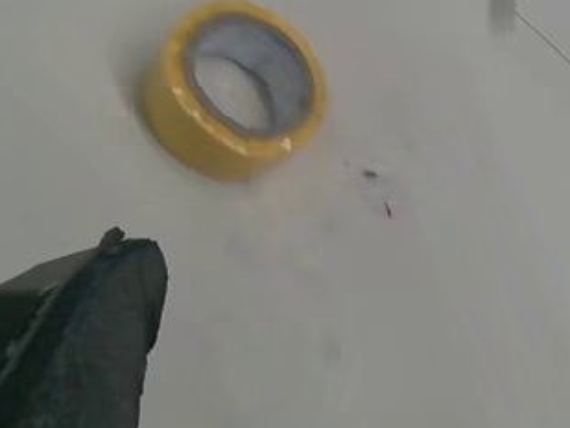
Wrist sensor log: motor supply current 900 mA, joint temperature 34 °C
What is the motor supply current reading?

900 mA

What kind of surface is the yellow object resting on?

A plain, pale grey-white surface

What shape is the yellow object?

A round ring, hollow in the middle

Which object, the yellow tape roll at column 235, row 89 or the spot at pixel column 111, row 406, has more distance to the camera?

The yellow tape roll at column 235, row 89

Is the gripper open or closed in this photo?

Can't tell from this view

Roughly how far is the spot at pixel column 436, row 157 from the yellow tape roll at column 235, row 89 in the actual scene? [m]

About 0.079 m

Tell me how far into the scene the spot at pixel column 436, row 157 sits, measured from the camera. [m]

About 0.241 m

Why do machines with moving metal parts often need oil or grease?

Lubrication reduces friction and wear between the moving parts.

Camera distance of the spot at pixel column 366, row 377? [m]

About 0.200 m

